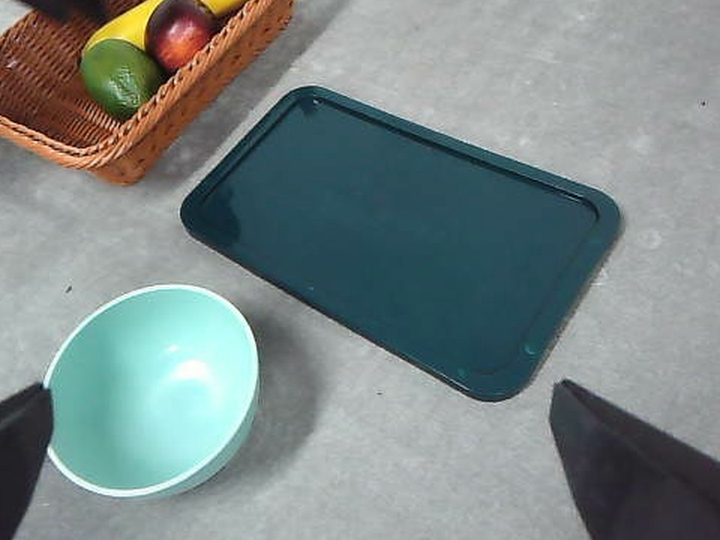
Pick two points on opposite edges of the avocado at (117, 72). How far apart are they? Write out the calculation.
Real size ≈ 5.5 cm
Endpoints: (92, 98), (142, 48)
Apparent size = √((142 - 92)² + (98 - 48)²) = 71 px
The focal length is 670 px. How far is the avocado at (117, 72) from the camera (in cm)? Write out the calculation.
Depth = focal length × real size / apparent size = 670 × 5.5 / 71 = 51.9 cm
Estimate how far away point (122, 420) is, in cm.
39.5
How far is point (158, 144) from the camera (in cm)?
51.7
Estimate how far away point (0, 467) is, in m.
0.105
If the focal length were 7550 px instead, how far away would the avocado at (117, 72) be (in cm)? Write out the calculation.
Depth = focal length × real size / apparent size = 7550 × 5.5 / 71 = 584.9 cm
